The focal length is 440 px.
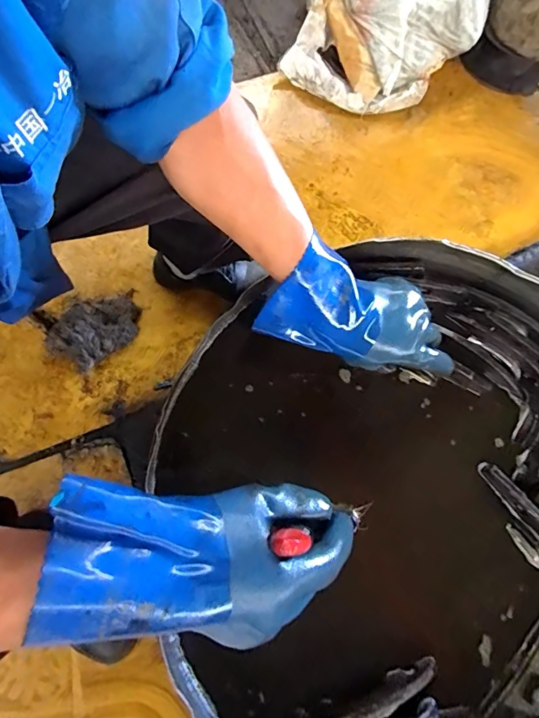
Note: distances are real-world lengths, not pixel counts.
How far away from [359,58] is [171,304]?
0.807 m

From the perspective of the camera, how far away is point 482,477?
21.83 inches

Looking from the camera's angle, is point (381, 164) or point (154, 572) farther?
point (381, 164)

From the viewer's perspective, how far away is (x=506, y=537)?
1.789ft

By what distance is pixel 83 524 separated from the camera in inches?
10.74

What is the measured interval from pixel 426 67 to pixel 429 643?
121.7cm

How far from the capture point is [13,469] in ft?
2.603

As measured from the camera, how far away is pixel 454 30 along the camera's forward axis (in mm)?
1050

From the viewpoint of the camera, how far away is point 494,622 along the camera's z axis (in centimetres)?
52.0

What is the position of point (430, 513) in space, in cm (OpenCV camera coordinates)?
(17.3, 16.4, 52.7)

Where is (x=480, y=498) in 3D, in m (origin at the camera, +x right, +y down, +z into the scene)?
(0.236, 0.153, 0.549)

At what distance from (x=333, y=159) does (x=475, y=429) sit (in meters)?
0.763

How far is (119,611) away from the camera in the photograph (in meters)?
0.265

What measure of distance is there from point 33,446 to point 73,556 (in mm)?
631

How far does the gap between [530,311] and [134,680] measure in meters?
0.845

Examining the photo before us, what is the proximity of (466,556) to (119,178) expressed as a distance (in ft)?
1.828

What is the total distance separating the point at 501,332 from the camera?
1.877 feet

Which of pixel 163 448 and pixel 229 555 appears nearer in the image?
pixel 229 555

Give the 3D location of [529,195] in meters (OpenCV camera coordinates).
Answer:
(0.646, -0.420, 1.122)

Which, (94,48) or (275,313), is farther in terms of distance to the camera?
(275,313)

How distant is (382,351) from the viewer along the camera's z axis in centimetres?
48.3

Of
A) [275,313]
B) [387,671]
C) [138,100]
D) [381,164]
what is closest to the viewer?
[138,100]

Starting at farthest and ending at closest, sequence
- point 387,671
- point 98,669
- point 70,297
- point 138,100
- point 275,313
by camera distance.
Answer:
point 70,297 > point 98,669 > point 387,671 > point 275,313 > point 138,100
